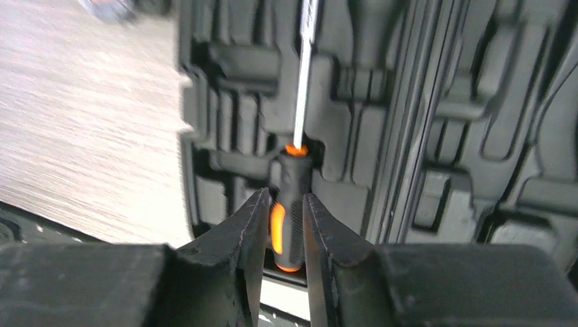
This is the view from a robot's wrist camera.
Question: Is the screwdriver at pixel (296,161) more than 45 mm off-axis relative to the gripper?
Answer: No

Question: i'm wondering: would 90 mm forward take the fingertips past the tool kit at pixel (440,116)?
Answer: Yes

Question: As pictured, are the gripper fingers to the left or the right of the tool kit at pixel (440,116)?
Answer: Left

